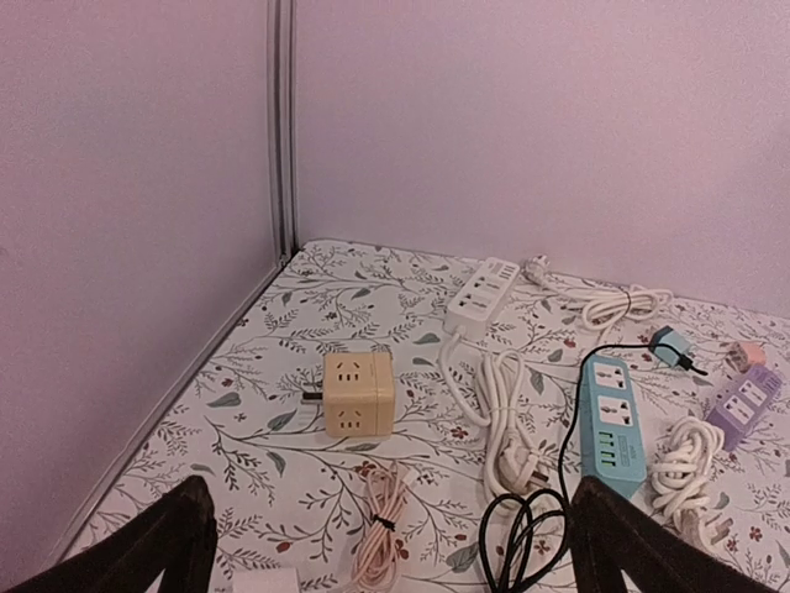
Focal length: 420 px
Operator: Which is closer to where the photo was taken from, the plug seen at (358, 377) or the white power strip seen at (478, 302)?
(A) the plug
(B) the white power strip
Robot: A
